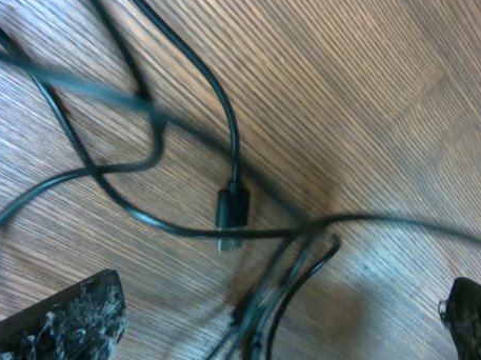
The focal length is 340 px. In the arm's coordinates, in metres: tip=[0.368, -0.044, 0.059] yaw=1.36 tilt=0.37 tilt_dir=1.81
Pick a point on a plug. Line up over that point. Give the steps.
Plug: at (234, 195)
Spot straight below the gripper: (237, 201)
Offset right in the picture ≈ -0.002 m
Offset up in the picture ≈ 0.003 m
Picture right, in the arm's axes = (cos(yaw), sin(yaw)) = (cos(1.36), sin(1.36)) = (0.209, 0.978)
Picture up, in the arm's axes = (-sin(yaw), cos(yaw)) = (-0.978, 0.209)
Move = offset right * picture right + offset up * picture up = -0.002 * (0.209, 0.978) + 0.003 * (-0.978, 0.209) = (-0.003, -0.001) m
Goal = tip + move = (0.368, -0.044) + (-0.003, -0.001) = (0.365, -0.045) m
Distance to move = sqrt((-0.003)^2 + (-0.001)^2) = 0.003 m
Already lined up (within 0.02 m)? 0.003 < 0.02, so yes
